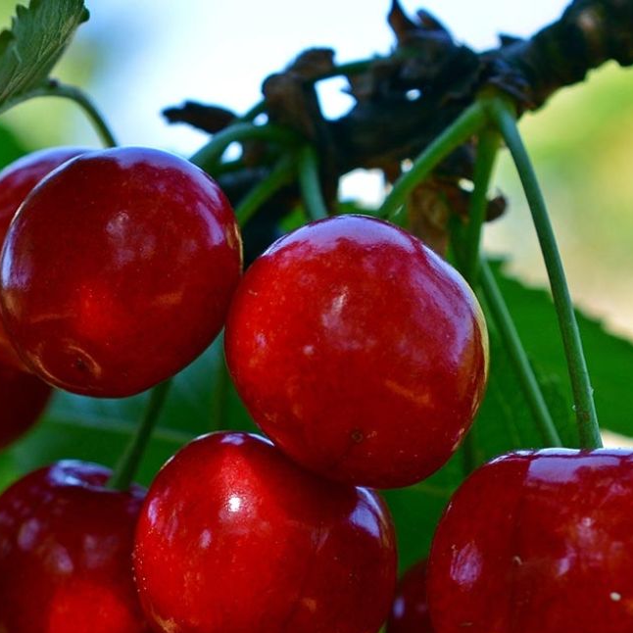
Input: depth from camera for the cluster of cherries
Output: The distance from the camera to the cluster of cherries is 7.0 inches.
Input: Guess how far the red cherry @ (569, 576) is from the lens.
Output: The scene depth at the red cherry @ (569, 576) is 6.7 inches.
